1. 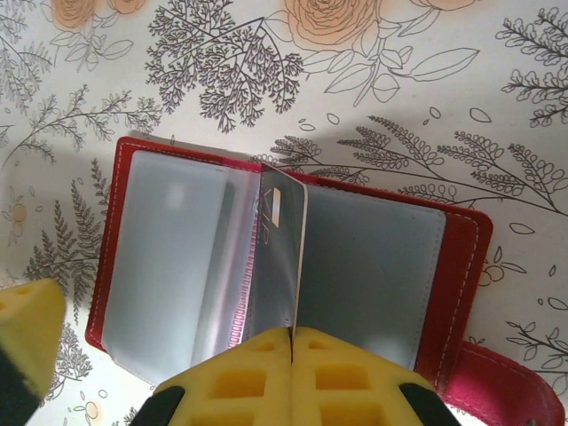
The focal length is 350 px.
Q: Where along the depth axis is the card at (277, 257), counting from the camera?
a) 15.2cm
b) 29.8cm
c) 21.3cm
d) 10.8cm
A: d)
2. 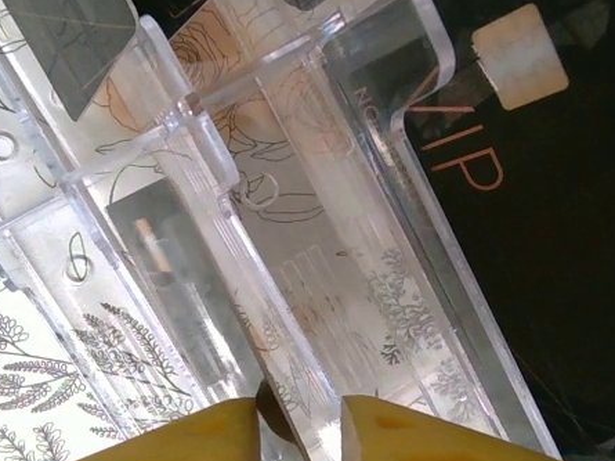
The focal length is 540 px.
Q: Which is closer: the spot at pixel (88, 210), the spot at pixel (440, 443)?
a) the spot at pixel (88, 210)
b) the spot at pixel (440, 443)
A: b)
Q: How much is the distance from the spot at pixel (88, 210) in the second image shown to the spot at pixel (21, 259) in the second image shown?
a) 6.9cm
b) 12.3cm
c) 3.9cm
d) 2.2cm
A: d)
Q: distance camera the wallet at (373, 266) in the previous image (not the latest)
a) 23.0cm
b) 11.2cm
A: b)
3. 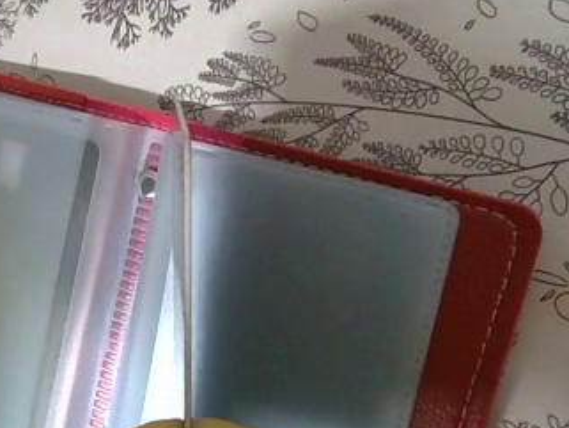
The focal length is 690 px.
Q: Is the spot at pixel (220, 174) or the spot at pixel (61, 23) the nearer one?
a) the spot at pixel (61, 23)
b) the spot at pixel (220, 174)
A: b)
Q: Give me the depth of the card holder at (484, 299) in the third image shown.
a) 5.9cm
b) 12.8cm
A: b)
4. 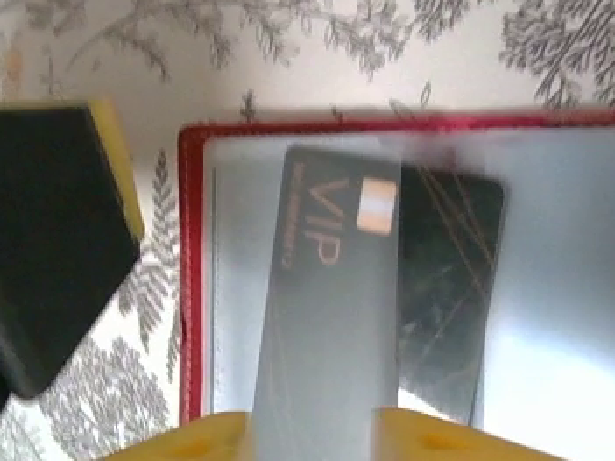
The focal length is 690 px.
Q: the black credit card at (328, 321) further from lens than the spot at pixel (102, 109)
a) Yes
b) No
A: a)
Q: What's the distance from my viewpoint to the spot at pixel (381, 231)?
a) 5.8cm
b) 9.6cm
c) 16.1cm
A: c)
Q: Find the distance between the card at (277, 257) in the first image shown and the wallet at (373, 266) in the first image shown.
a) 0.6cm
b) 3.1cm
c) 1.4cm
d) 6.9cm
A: b)
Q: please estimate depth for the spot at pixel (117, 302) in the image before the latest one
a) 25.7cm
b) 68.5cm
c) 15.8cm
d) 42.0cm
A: c)
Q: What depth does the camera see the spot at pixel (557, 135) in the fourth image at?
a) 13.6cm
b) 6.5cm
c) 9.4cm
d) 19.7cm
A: a)
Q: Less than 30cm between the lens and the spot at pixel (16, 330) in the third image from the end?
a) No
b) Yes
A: b)
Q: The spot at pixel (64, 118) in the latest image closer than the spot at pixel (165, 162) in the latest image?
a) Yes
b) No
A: a)
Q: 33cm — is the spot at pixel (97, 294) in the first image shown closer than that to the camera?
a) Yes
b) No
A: a)
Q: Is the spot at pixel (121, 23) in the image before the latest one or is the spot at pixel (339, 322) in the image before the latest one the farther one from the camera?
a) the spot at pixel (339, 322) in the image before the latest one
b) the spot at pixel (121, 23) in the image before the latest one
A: b)
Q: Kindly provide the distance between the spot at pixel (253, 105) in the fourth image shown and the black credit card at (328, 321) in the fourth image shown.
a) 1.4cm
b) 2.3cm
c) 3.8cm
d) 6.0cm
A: d)
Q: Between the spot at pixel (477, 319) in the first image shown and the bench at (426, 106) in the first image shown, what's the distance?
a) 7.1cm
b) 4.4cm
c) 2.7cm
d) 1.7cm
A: a)
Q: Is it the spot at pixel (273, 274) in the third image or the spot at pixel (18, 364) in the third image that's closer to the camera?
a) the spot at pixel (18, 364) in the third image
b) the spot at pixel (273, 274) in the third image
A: b)
